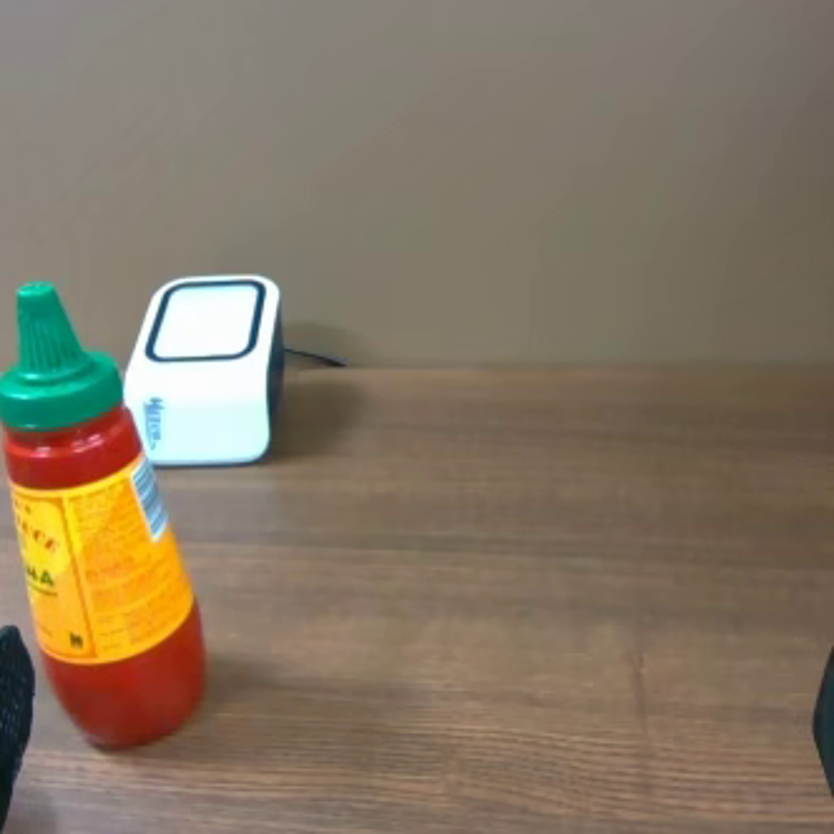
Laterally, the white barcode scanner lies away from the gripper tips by 6 inches to the left.
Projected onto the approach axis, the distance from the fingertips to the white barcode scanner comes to 16 inches.
